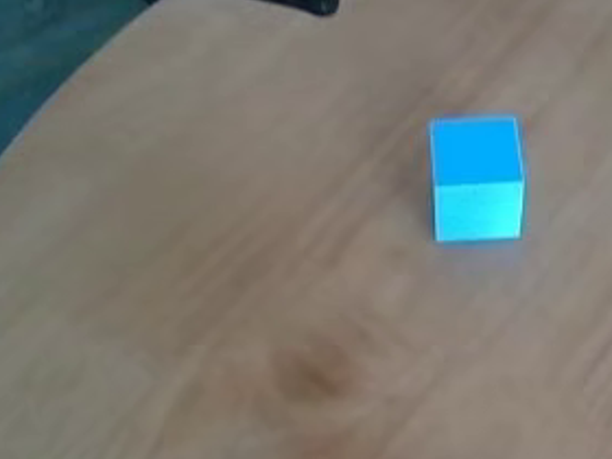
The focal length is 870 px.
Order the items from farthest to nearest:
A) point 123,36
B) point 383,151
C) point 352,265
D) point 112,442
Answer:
point 123,36
point 383,151
point 352,265
point 112,442

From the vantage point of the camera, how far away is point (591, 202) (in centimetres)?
30.7

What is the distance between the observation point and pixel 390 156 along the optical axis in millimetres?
334

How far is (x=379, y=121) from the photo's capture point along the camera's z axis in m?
0.346

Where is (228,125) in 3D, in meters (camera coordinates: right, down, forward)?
(-0.029, -0.040, 0.356)

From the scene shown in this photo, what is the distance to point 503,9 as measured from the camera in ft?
1.243

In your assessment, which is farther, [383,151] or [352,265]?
[383,151]

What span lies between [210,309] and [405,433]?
82 mm

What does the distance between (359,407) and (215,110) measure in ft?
0.485

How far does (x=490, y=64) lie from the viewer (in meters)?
0.359

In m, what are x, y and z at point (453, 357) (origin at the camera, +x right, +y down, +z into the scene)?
(0.048, 0.042, 0.276)

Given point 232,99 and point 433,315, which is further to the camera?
point 232,99

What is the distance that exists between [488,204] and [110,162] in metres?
0.150

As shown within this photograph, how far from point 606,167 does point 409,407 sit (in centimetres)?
12.4

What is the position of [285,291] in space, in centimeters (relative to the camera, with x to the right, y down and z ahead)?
(-0.6, 2.2, 30.2)

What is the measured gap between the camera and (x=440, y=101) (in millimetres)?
349

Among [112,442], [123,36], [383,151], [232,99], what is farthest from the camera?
[123,36]

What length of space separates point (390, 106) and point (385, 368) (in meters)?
0.120

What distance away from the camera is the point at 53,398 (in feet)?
0.946

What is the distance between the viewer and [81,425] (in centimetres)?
28.1

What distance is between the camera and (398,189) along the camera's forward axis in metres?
0.323

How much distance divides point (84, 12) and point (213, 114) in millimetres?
1412

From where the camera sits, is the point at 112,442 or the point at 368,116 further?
the point at 368,116
